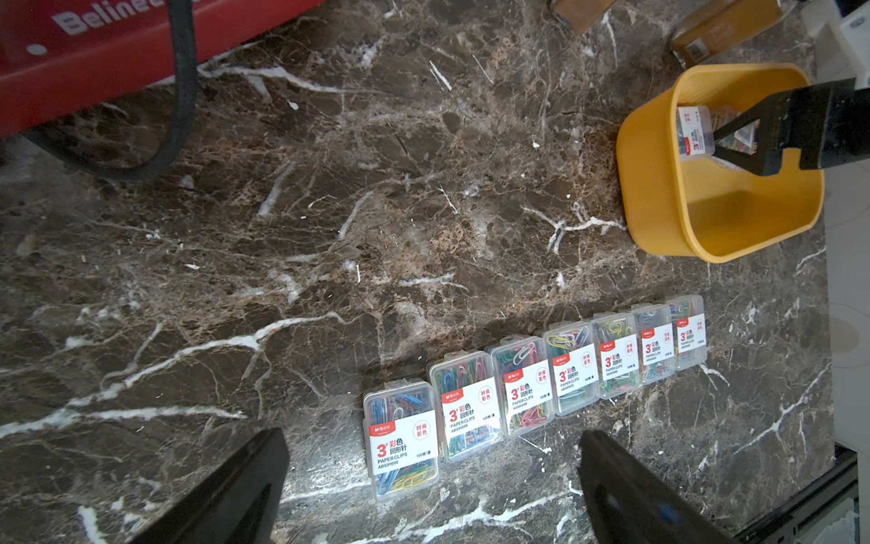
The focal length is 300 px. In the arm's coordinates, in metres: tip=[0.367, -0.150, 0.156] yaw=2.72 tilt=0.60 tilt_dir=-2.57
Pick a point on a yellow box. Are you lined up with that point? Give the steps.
Yellow box: pixel (711, 212)
Where the gripper would land if it went straight down: (364, 348)
Gap right in the picture ≈ 0.412 m
Gap up in the picture ≈ 0.123 m
Picture right, in the arm's axes = (cos(yaw), sin(yaw)) = (cos(2.72), sin(2.72)) = (-0.912, 0.409)
Picture up, in the arm's axes = (-sin(yaw), cos(yaw)) = (-0.409, -0.912)
Move = gap right · picture right + gap up · picture up = 0.412 · (-0.912, 0.409) + 0.123 · (-0.409, -0.912) = (-0.426, 0.056) m
New position = tip + move = (0.367, -0.150) + (-0.426, 0.056) = (-0.059, -0.094) m
Length of the move = √((-0.426)² + 0.056²) = 0.430 m
Lined up (within 0.02 m)? 0.430 ≥ 0.02, so no
